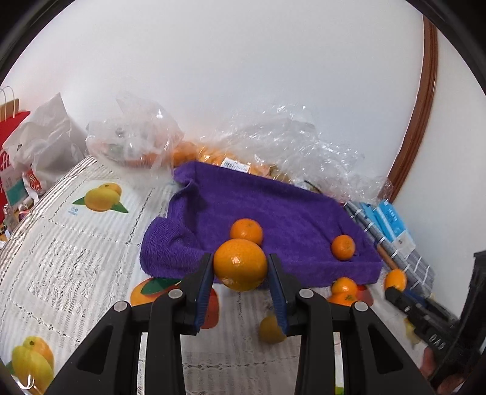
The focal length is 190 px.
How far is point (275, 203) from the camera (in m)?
0.357
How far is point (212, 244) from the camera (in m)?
0.217
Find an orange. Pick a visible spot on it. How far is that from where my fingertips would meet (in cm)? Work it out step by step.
Where the fingertips would meet: pixel (239, 259), depth ≈ 13.1 cm
Orange: pixel (238, 261), depth ≈ 10.3 cm
Forward = object depth − fingertip depth = 10.3 − 13.1 = -2.8 cm
Right of the fingertips ≈ -0.1 cm
Down from the fingertips ≈ -0.7 cm
Distance = √(forward² + right² + down²) = √((-2.8)² + (-0.1)² + (-0.7)²) = 2.9 cm
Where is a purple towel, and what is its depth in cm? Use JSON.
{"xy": [301, 222], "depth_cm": 32.6}
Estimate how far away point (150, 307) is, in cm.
7.0
